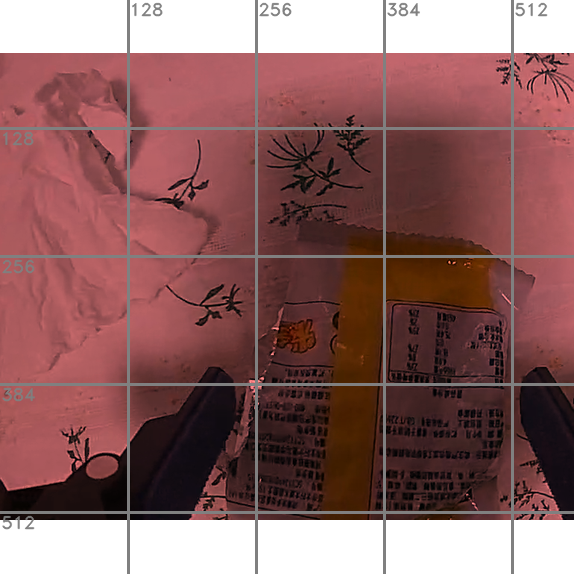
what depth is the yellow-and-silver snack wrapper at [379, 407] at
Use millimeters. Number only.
116

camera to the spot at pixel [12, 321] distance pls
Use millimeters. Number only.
159

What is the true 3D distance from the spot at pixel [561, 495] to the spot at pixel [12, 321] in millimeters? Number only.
187

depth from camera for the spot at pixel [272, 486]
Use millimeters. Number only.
119

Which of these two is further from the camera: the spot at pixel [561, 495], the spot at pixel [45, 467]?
spot at pixel [45, 467]

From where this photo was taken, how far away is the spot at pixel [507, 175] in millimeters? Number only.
144

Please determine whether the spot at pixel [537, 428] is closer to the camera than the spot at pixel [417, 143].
Yes

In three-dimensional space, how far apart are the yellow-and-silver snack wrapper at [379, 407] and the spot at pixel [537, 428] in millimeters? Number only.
41

